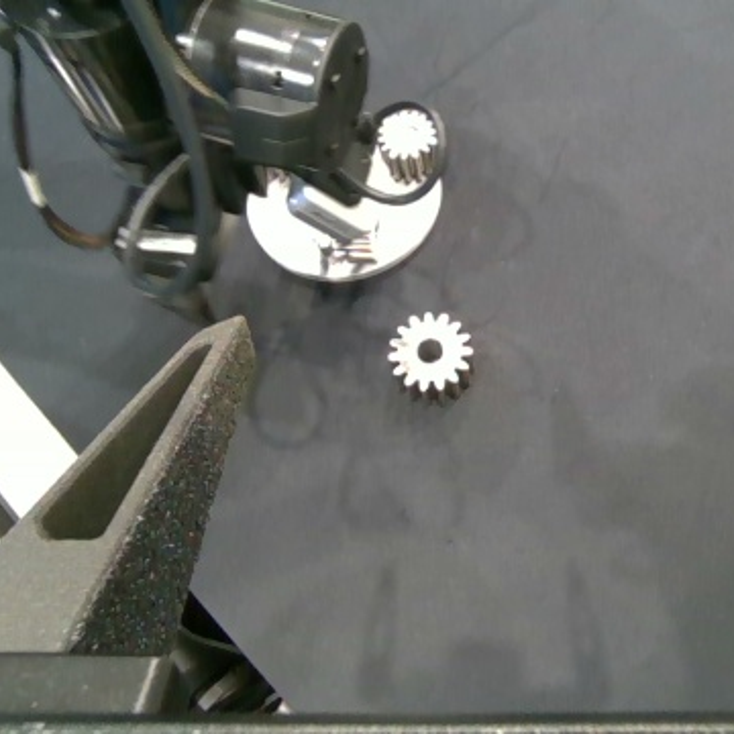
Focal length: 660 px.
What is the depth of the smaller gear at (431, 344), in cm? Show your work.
Physical span ≈ 5.2 cm
Endpoints: (431, 315), (431, 398)
Apparent span = 398 - 315 = 83 px
Depth = focal length · physical span / apparent span = 660 · 5.2 / 83 = 41.3 cm
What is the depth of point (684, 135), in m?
0.466
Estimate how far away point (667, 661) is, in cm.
35.5
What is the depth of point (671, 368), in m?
0.410
